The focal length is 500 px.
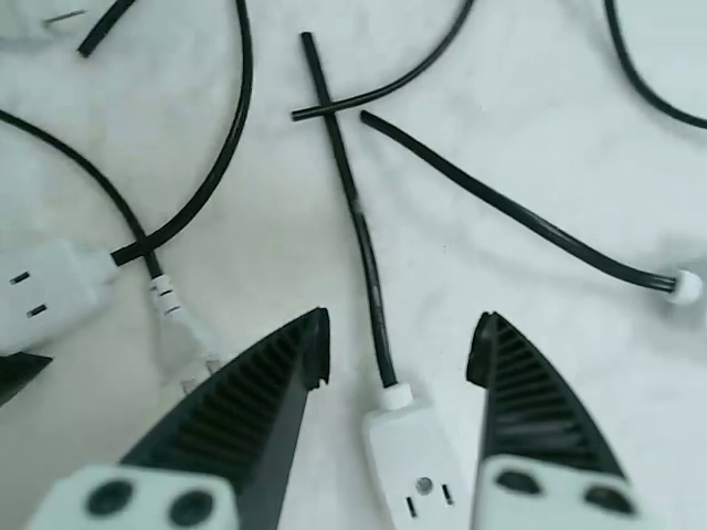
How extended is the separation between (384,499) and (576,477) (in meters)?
0.11

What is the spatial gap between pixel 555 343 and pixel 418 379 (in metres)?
0.05

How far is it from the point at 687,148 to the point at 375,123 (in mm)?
117

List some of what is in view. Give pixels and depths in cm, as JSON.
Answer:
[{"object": "white plug", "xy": [182, 332], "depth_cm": 18.0}]

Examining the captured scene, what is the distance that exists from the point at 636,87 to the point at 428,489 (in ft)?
0.54

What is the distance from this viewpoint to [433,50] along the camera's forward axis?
0.615 feet

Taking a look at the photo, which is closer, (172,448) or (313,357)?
(172,448)

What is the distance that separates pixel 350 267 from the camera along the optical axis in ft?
0.60

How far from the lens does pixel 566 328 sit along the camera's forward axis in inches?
7.10

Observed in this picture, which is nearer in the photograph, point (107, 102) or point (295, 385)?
point (295, 385)

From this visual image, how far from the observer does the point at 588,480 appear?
0.247ft

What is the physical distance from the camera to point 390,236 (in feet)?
0.60

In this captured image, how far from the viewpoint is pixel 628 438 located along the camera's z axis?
178mm

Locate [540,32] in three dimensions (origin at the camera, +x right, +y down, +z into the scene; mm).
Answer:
(67, -88, 188)

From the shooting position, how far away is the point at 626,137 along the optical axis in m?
0.19

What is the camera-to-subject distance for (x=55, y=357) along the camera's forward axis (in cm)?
18.0

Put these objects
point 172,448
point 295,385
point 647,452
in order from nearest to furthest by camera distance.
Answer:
point 172,448 < point 295,385 < point 647,452

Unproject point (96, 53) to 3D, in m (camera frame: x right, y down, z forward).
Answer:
(-0.101, -0.080, 0.188)
